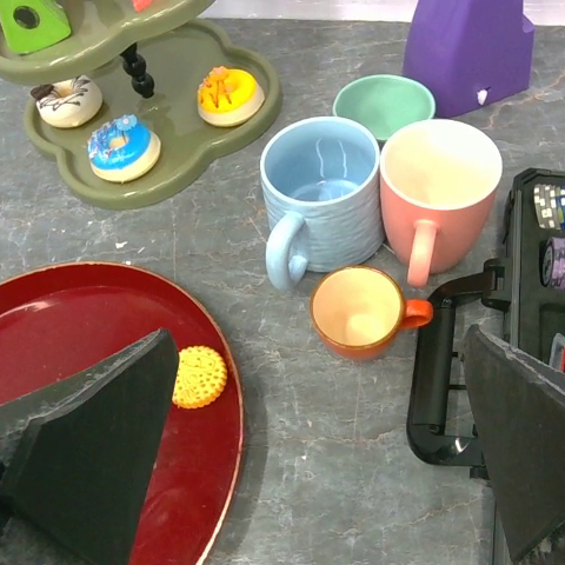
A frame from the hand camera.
For the red plate at (60,317) to end up at the pink mug at (441,161), does it shift right or left?
[A] left
[B] right
Answer: B
In the image, is the small orange cup down or up with respect to the blue mug at (320,158)?
[A] up
[B] down
Answer: B
Which way, left or right, should the pink mug at (441,161) be dragged across the image to reach the blue mug at (320,158)?
[A] left
[B] right
Answer: A
In the image, is the red plate at (60,317) down or up with respect to the pink mug at (441,161)?
[A] up
[B] down
Answer: B
